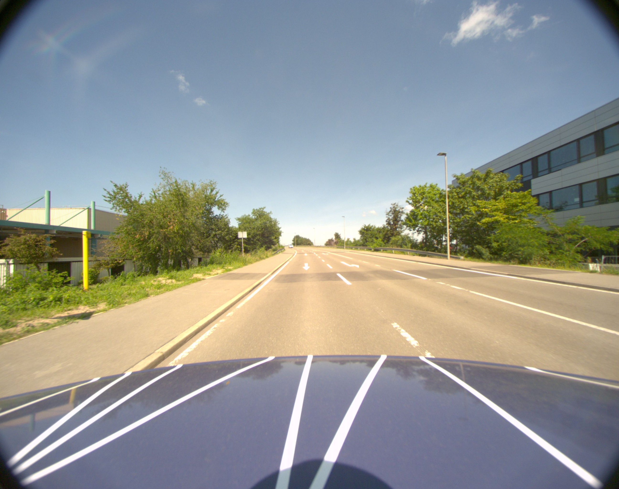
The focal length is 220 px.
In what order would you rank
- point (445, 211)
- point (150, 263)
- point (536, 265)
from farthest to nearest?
1. point (445, 211)
2. point (150, 263)
3. point (536, 265)

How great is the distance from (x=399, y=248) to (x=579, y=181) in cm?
1715

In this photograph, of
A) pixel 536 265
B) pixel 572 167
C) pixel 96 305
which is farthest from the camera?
pixel 572 167

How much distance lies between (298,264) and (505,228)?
14125mm

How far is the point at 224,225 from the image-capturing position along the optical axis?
17976 millimetres

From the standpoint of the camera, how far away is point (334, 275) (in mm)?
11679

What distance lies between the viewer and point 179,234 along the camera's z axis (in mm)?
13202

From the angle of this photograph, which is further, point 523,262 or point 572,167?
point 572,167

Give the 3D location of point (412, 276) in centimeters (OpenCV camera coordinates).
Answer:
(494, 144, 1055)

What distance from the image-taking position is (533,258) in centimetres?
1130

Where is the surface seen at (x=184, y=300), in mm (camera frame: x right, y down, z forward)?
(-3808, 1593, 6535)

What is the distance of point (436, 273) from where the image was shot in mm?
11638

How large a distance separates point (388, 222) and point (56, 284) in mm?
33537

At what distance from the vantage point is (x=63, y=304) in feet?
16.7

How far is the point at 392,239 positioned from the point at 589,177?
18.7 metres

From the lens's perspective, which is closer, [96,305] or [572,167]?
[96,305]

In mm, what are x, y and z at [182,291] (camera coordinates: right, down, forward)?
(-4535, 1576, 7675)

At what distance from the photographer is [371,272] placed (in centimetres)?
1241

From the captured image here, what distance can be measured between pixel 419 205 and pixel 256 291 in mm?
23065

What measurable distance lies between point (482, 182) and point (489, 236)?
476 centimetres

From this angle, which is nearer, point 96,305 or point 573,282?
point 96,305

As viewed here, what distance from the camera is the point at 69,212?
28.4 metres

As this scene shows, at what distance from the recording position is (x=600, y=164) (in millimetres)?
19175
